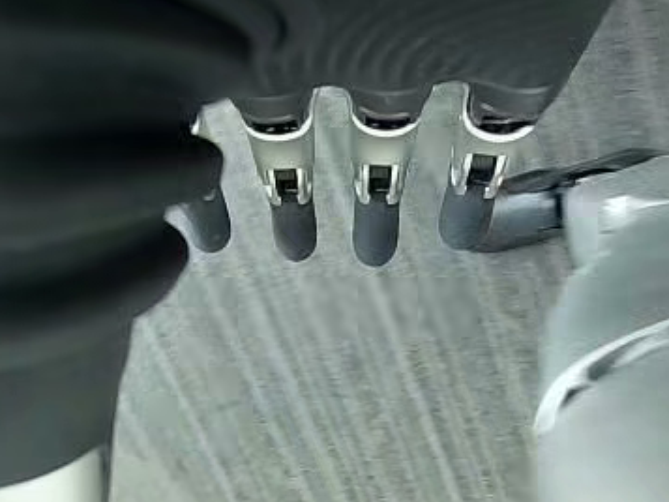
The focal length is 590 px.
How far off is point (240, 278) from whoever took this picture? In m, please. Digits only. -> 0.725
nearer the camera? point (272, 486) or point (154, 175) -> point (154, 175)
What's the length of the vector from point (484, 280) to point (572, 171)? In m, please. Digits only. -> 0.138
